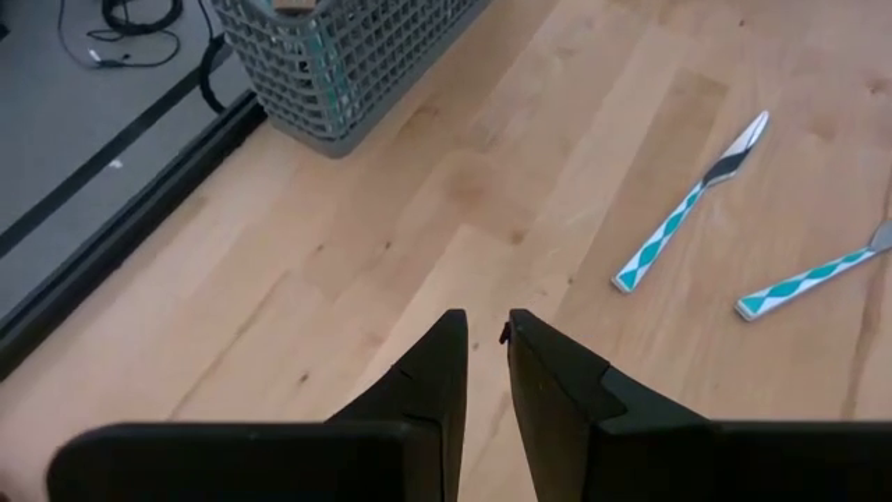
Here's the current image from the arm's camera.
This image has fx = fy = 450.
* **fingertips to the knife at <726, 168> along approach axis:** 10.9 inches
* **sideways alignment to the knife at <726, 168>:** 8.6 inches to the right
